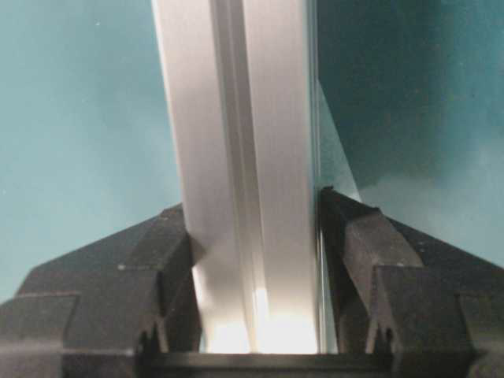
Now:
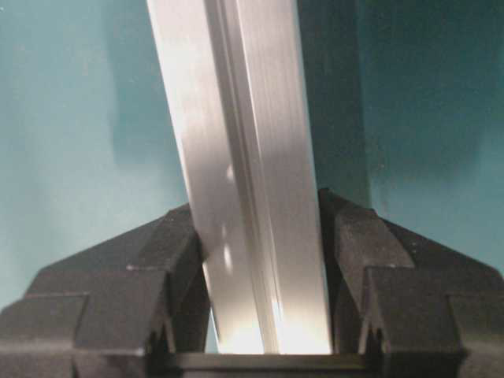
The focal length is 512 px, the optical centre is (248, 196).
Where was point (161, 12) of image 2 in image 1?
out of view
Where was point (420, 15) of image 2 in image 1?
out of view
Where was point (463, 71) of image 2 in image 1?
out of view
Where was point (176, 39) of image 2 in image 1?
out of view
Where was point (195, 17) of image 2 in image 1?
out of view
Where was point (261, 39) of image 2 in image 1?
out of view
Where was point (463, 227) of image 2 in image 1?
out of view
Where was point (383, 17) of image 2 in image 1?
out of view
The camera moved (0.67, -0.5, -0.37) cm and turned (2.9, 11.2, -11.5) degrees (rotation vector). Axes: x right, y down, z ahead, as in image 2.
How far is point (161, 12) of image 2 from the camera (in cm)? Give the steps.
Same point in image 1: out of view, so can't triangulate
Depth by eye ≈ 10.7 cm
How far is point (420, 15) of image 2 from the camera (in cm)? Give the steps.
Same point in image 1: out of view, so can't triangulate
Depth by eye ≈ 14.8 cm
